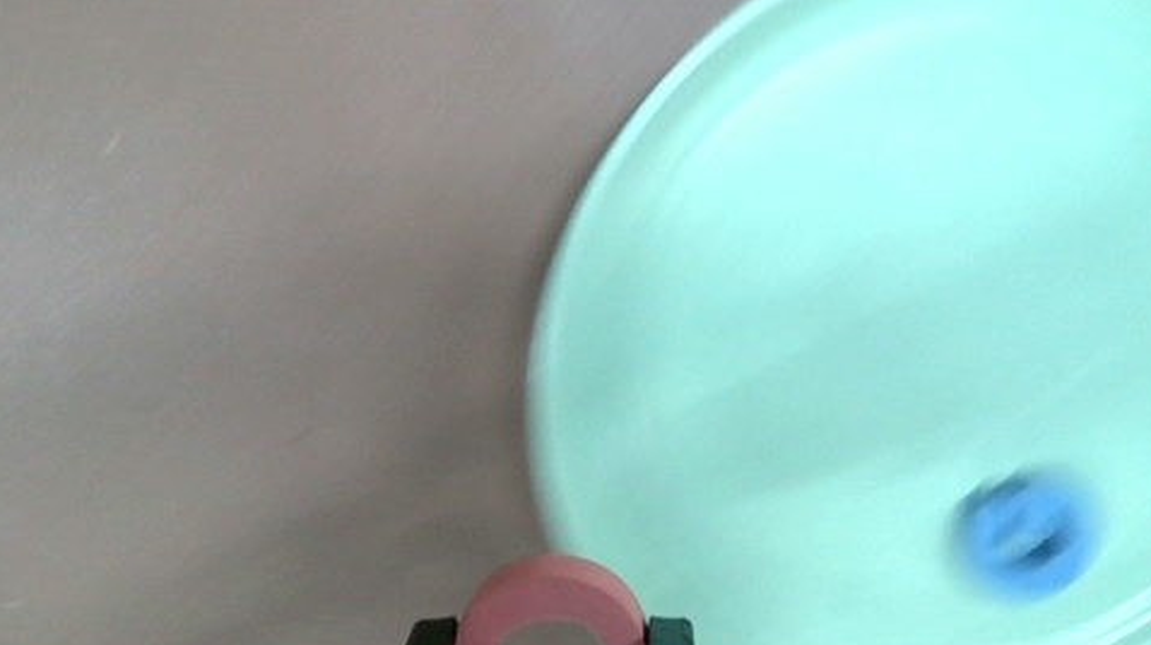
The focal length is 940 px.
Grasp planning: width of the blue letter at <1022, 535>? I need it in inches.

1.3 in

